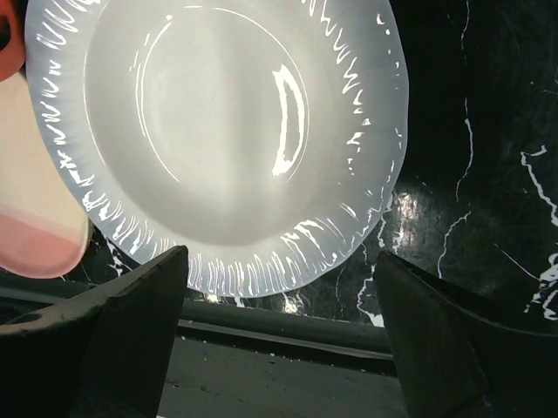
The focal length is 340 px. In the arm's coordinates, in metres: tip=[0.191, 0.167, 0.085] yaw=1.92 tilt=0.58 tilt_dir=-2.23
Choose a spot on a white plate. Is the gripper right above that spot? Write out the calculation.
White plate: at (225, 128)
Where the gripper would land: (303, 223)
Error right in the picture: about -0.055 m
Error up in the picture: about 0.045 m
Picture right, in the arm's axes = (cos(yaw), sin(yaw)) = (cos(1.92), sin(1.92)) = (-0.342, 0.940)
Picture up, in the arm's axes = (-sin(yaw), cos(yaw)) = (-0.940, -0.342)
Move = error right * picture right + error up * picture up = -0.055 * (-0.342, 0.940) + 0.045 * (-0.940, -0.342) = (-0.023, -0.067) m
New position = tip + move = (0.191, 0.167) + (-0.023, -0.067) = (0.168, 0.100) m
Length of the move = sqrt((-0.023)^2 + (-0.067)^2) = 0.071 m
Lined up (within 0.02 m)? 0.071 >= 0.02, so no
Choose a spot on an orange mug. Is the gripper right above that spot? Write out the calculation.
Orange mug: at (14, 64)
Where the gripper would land: (303, 223)
Error right in the picture: about -0.153 m
Error up in the picture: about 0.080 m
Picture right, in the arm's axes = (cos(yaw), sin(yaw)) = (cos(1.92), sin(1.92)) = (-0.342, 0.940)
Picture up, in the arm's axes = (-sin(yaw), cos(yaw)) = (-0.940, -0.342)
Move = error right * picture right + error up * picture up = -0.153 * (-0.342, 0.940) + 0.080 * (-0.940, -0.342) = (-0.023, -0.171) m
New position = tip + move = (0.191, 0.167) + (-0.023, -0.171) = (0.168, -0.004) m
Length of the move = sqrt((-0.023)^2 + (-0.171)^2) = 0.173 m
Lined up (within 0.02 m)? 0.173 >= 0.02, so no
